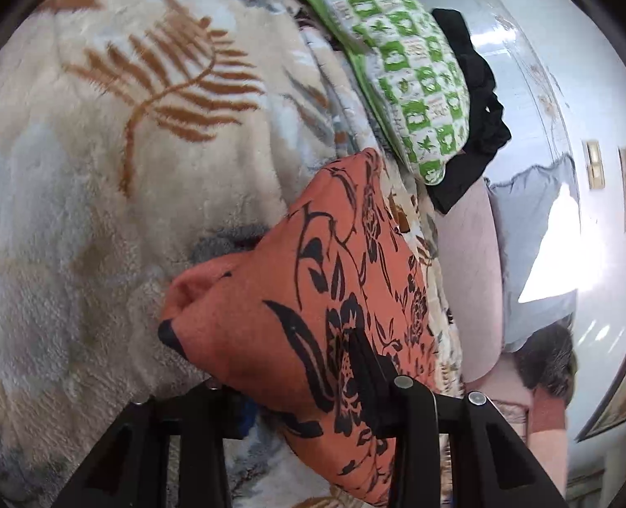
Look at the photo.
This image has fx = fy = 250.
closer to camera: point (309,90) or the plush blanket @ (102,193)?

plush blanket @ (102,193)

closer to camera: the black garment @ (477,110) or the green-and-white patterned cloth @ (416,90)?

green-and-white patterned cloth

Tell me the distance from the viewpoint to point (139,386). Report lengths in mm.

61

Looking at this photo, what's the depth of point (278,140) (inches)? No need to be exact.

6

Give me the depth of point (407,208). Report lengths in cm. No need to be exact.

43

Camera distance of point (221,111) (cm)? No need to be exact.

11

